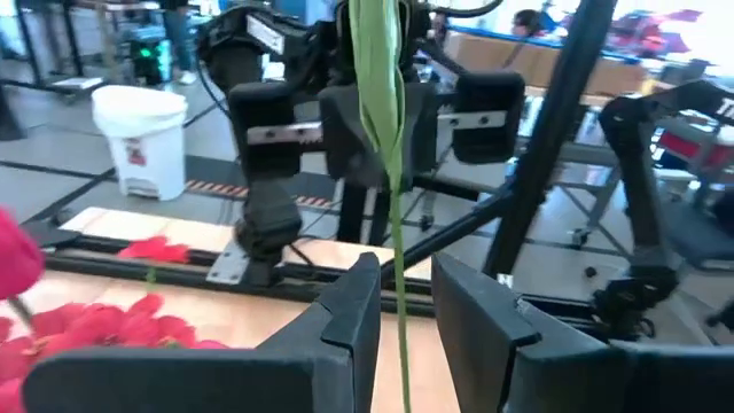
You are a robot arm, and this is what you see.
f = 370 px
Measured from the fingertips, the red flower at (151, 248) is 17.9 centimetres away.
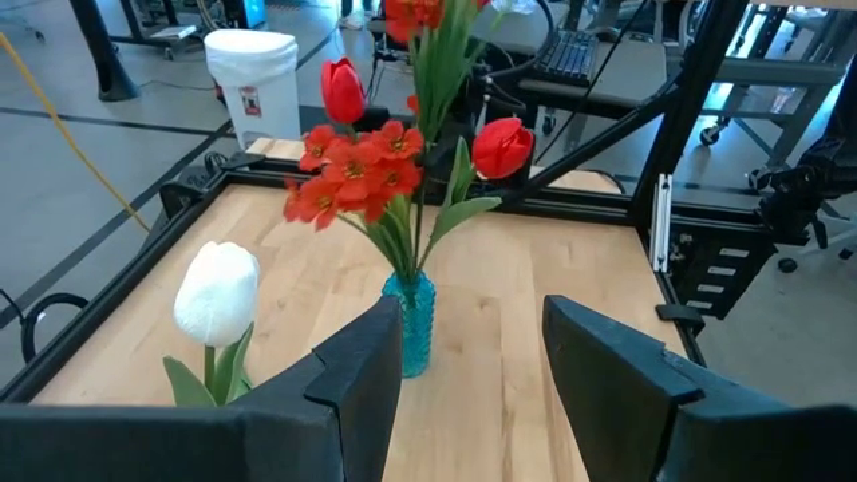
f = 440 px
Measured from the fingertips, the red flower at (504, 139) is 19.5 centimetres away.
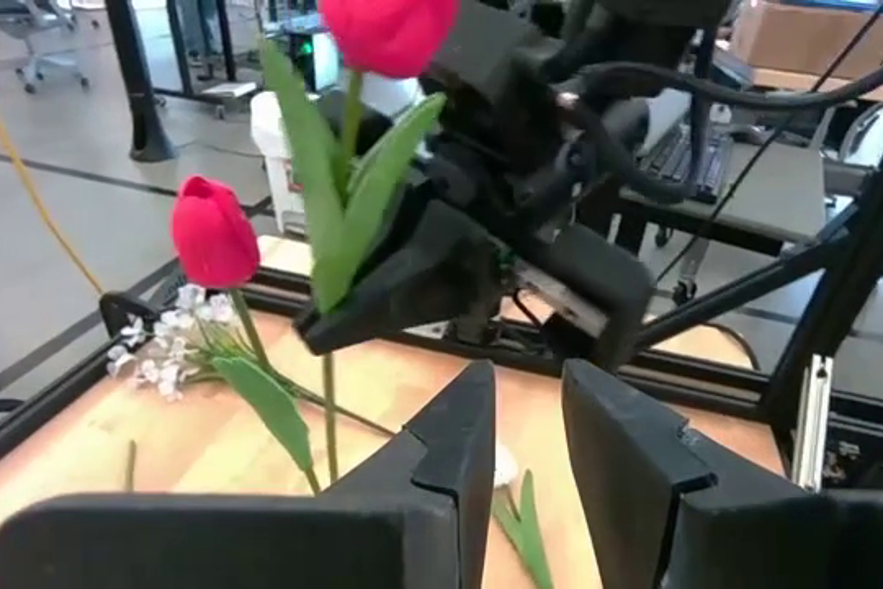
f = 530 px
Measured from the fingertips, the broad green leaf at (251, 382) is 18.0 centimetres away.
